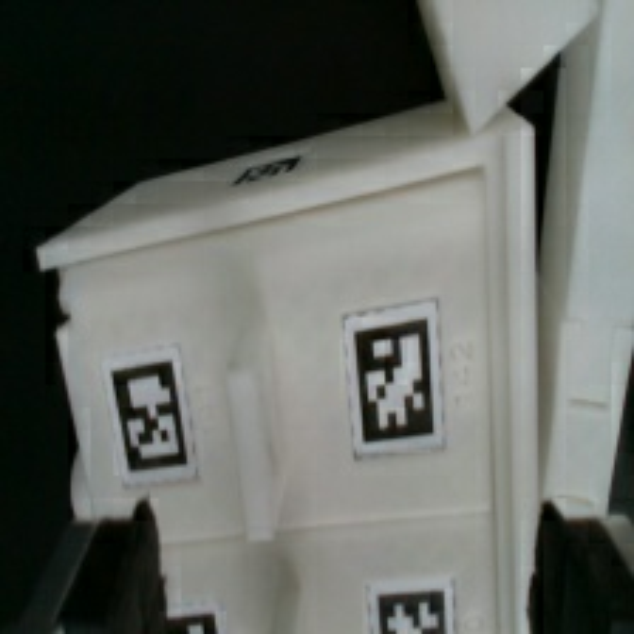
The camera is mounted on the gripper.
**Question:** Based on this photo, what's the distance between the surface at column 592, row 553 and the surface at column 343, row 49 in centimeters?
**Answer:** 12.5

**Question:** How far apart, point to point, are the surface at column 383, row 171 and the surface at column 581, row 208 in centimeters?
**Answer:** 6.6

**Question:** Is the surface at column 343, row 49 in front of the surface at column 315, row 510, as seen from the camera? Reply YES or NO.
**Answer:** NO

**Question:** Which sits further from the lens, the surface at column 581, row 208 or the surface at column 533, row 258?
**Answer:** surface at column 581, row 208

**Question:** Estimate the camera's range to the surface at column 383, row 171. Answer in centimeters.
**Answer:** 11.1

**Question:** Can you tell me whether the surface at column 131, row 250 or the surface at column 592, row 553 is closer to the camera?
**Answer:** surface at column 592, row 553

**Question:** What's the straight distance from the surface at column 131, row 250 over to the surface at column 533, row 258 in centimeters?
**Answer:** 10.7

